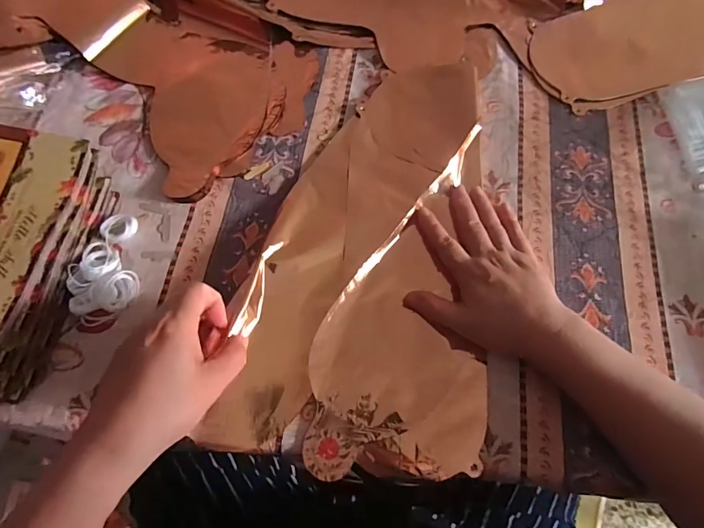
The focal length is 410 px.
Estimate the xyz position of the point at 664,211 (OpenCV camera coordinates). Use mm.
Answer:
(303, -50, 395)

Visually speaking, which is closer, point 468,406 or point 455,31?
point 468,406

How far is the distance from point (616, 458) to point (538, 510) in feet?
0.59

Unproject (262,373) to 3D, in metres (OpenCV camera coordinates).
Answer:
(-0.073, 0.090, 0.332)

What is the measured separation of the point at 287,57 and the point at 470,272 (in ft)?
1.05

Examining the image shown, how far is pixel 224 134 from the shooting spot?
421mm

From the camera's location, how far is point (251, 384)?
0.33 m

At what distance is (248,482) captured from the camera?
0.47 meters

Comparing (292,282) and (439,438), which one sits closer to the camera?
(439,438)

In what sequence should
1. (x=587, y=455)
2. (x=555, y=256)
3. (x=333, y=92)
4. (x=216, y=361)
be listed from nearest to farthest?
(x=216, y=361) → (x=587, y=455) → (x=555, y=256) → (x=333, y=92)

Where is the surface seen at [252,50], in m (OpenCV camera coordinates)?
(-0.114, -0.243, 0.464)

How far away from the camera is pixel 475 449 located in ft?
1.04

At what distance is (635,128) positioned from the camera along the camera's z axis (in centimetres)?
43.2

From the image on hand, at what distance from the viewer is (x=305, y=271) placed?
1.179ft

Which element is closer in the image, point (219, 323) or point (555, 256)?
point (219, 323)

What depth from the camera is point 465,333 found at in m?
0.34

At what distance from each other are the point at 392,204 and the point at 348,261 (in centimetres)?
7.3

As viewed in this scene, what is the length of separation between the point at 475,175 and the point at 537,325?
0.16 meters

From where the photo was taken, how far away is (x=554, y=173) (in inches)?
16.23

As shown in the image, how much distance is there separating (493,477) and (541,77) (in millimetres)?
411

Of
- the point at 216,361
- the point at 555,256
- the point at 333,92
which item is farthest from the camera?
the point at 333,92

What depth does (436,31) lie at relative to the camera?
47.4 centimetres

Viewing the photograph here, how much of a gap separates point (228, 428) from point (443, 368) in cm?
17.8
